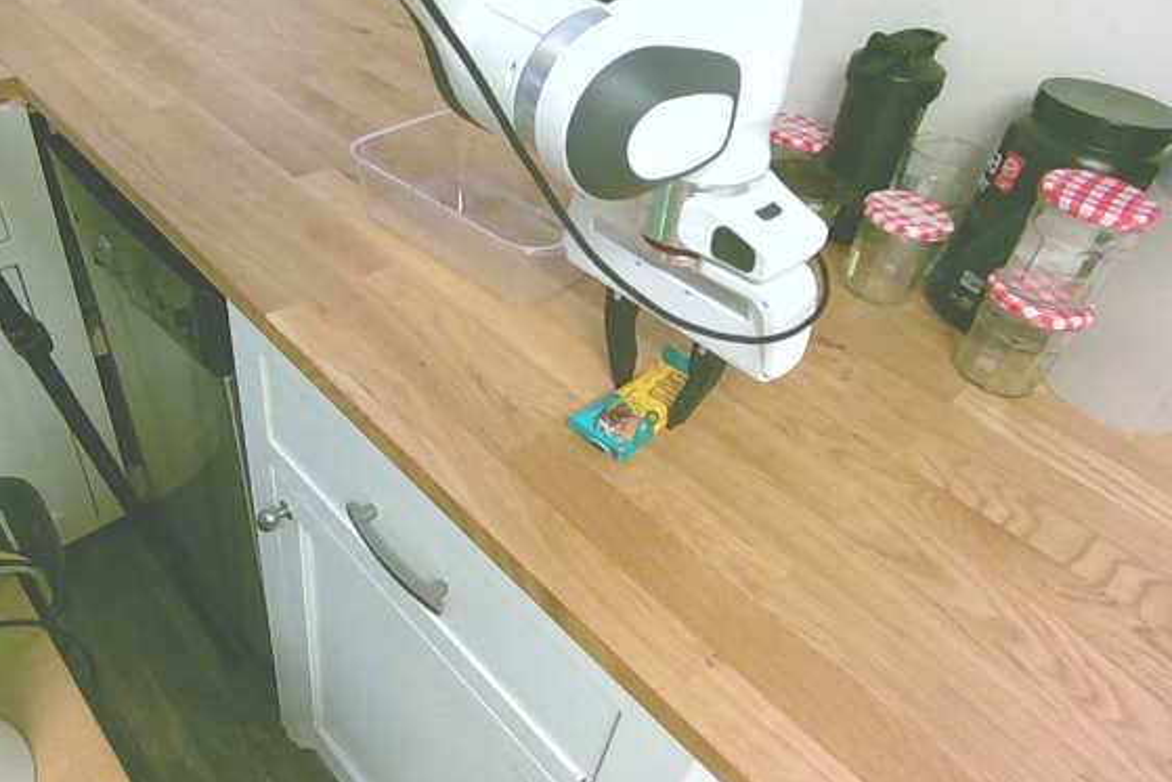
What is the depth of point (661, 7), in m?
0.41
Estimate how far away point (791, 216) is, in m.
0.50
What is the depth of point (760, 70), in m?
0.45
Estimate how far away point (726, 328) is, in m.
0.54
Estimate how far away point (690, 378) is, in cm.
59.2
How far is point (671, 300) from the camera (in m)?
0.57
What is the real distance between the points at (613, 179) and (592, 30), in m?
0.08
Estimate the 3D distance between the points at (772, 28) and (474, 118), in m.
0.17
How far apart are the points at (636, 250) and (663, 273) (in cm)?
2.9
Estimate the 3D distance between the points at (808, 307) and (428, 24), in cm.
28.8
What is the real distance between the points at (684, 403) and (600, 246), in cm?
13.4
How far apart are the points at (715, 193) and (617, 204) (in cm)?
9.6
